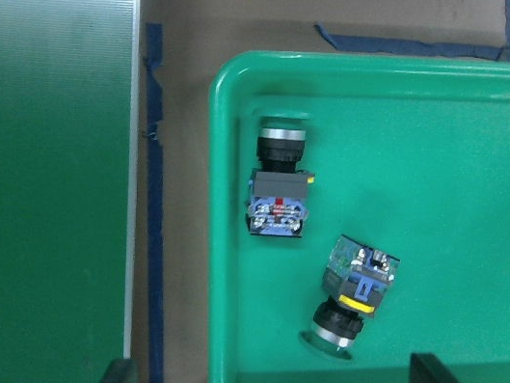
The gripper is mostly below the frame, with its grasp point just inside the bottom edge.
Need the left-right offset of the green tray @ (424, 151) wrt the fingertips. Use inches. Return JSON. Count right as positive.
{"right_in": 4.5}
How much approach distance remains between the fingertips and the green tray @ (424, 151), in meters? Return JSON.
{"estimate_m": 0.155}
